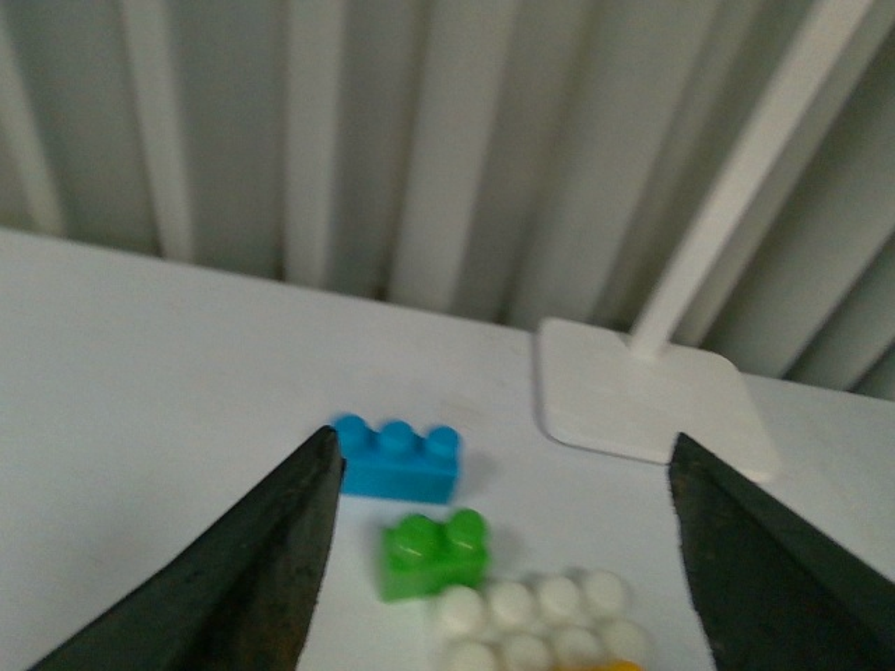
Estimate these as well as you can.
<question>In the wrist camera's image, what's the vertical gap between the green plastic brick at pixel (430, 555) and the gripper's pointing direction (centimeters)?</question>
<answer>down by 20.1 centimetres</answer>
<question>How far is the green plastic brick at pixel (430, 555) laterally from where the fingertips are (centimeters)?</question>
<answer>left by 2.0 centimetres</answer>
<question>Tell me how far into the scene the green plastic brick at pixel (430, 555) sits, measured from the camera. (in centimeters)</question>
<answer>32.2 centimetres</answer>
